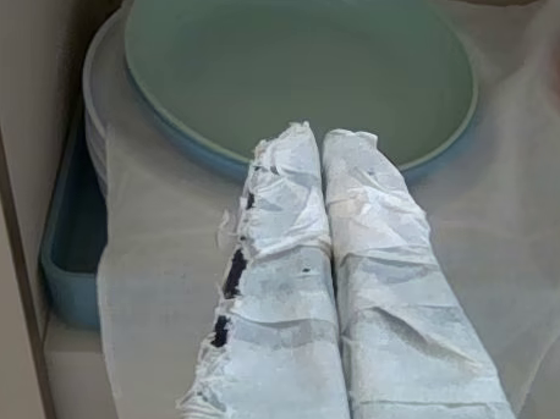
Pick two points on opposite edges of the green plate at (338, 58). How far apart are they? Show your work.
Real span ≈ 19.6 cm
Edge pixels: (124, 55), (468, 60)
Span in the image = √((468 − 124)² + (60 − 55)²) = 344 px
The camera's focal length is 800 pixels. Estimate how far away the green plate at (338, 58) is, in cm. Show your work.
Depth = focal length × real span / span in the image = 800 × 19.6 / 344 = 45.6 cm
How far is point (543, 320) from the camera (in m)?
0.39
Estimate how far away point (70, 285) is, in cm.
36.4
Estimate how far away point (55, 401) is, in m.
0.41
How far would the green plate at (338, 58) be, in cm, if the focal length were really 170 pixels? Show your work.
Depth = focal length × real span / span in the image = 170 × 19.6 / 344 = 9.7 cm
